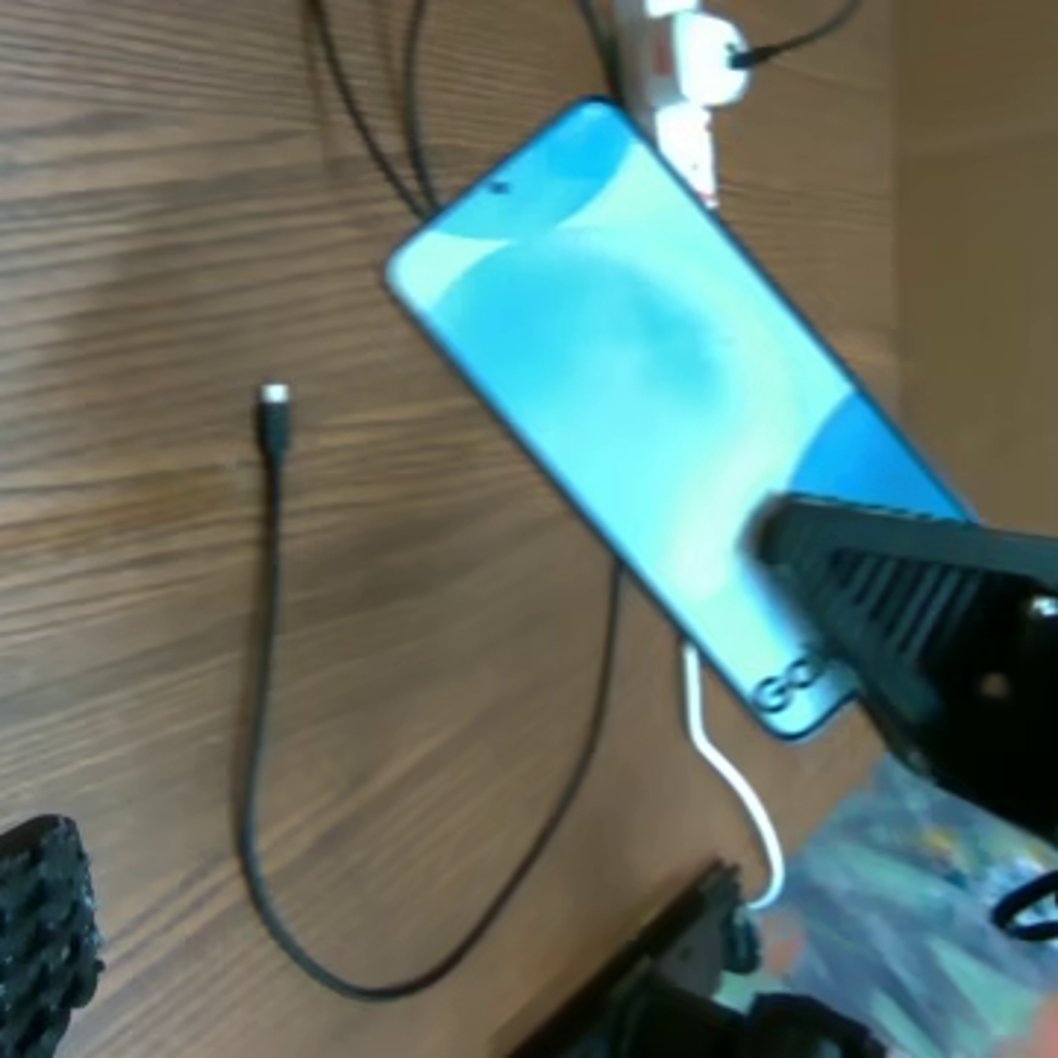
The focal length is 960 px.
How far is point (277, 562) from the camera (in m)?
0.396
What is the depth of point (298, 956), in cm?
41.7
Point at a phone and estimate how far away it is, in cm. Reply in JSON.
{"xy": [609, 321], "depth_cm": 24.3}
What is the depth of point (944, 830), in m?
1.052
